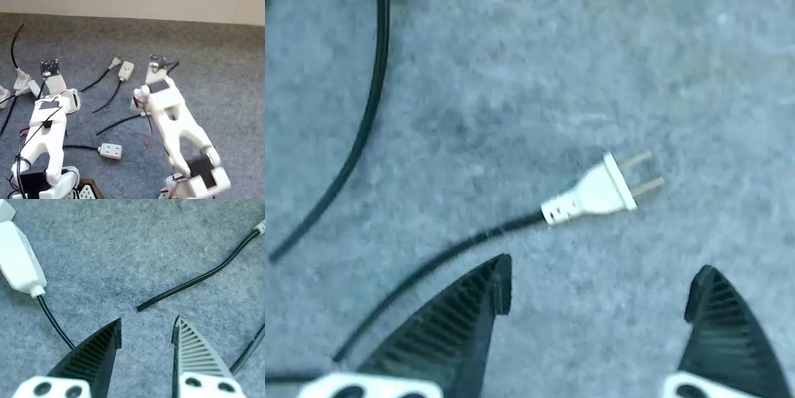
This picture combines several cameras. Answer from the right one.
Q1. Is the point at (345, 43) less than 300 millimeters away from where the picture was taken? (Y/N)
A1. Y.

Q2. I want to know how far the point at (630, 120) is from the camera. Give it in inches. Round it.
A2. About 6 inches.

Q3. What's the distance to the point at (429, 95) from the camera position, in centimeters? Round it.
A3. About 17 centimeters.

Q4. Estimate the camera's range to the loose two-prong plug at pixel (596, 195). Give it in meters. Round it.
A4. About 0.16 meters.

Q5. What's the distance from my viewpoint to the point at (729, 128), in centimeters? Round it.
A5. About 15 centimeters.

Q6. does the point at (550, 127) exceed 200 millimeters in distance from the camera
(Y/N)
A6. N.

